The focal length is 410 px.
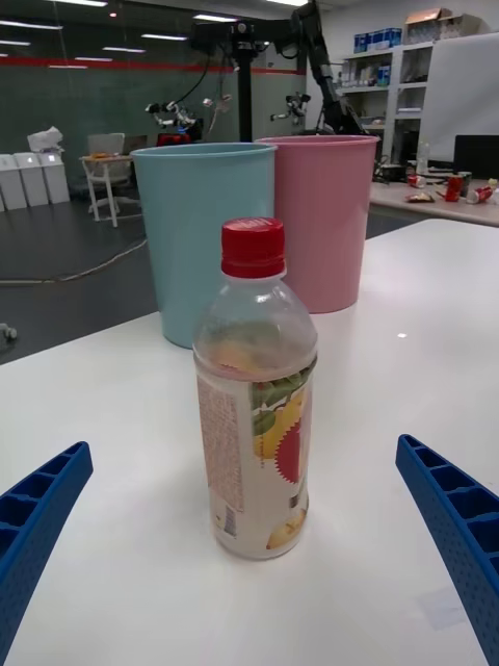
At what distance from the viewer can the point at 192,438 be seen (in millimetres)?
365

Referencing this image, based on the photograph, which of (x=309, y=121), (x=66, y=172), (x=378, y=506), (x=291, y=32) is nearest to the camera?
(x=378, y=506)

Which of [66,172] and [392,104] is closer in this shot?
[66,172]

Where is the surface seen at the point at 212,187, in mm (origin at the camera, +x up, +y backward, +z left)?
(146, -405, 35)

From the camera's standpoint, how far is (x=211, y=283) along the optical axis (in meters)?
0.456

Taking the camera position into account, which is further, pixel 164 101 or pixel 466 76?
pixel 164 101

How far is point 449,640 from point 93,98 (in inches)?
298.52

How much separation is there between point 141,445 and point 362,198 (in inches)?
15.96

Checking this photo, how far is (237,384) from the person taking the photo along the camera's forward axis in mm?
200

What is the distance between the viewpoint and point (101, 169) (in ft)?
15.456

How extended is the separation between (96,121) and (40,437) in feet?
23.848

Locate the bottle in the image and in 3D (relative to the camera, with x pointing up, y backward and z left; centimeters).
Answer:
[255, 416], at (-4.2, -21.0, -0.4)

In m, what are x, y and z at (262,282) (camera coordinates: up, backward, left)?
(0.025, -0.193, -0.007)

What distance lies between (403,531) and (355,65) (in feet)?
27.356

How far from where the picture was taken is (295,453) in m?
0.232

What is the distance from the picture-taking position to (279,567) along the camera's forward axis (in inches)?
10.13

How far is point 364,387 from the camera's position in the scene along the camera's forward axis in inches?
16.68

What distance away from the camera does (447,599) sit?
23.6 centimetres
